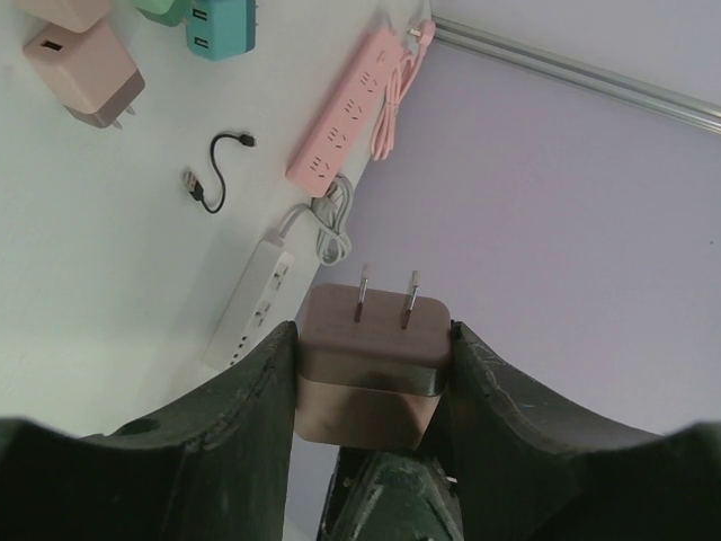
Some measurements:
(1) The surface at column 469, row 248 from the surface at column 95, row 231, distance? Answer in a sentence.
Solution: The vector from the surface at column 469, row 248 to the surface at column 95, row 231 has a length of 60 cm.
(2) What distance separates the surface at column 459, row 150 from the camera? Answer in a sentence.
Solution: From where the picture was taken, the surface at column 459, row 150 is about 84 cm away.
(3) Estimate, in the real 3D scene, the distance from the surface at column 459, row 150 to the surface at column 510, row 160. Answer in a sentence.
Solution: The distance separating the surface at column 459, row 150 and the surface at column 510, row 160 is roughly 9 cm.
